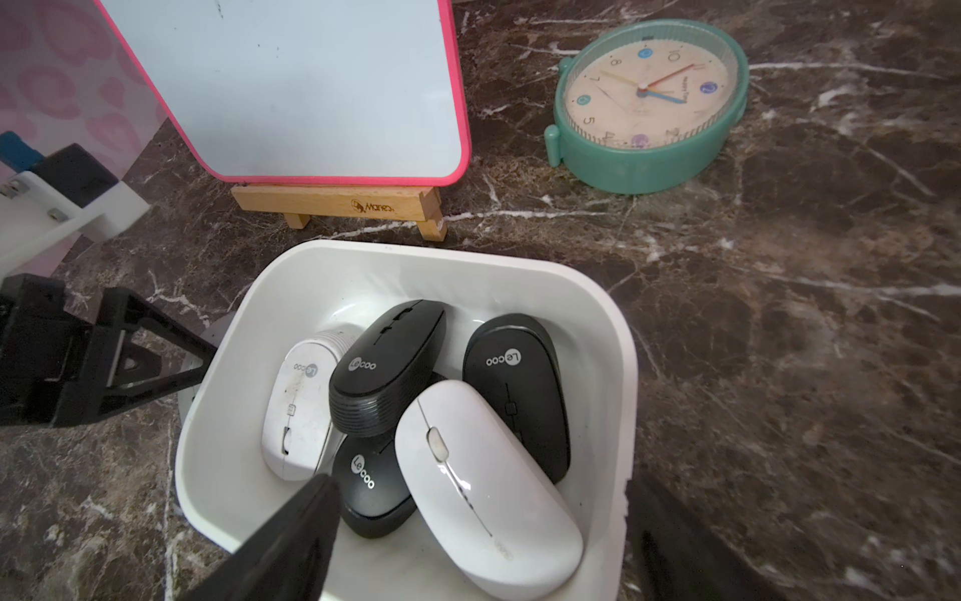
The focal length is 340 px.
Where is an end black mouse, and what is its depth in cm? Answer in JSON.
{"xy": [512, 370], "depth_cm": 19.3}
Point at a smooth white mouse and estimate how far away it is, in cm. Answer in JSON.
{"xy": [492, 506], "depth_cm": 15.4}
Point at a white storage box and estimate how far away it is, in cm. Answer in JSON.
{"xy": [328, 282], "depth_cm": 25.4}
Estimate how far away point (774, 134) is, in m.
0.24
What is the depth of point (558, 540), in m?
0.15
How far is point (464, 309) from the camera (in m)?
0.24
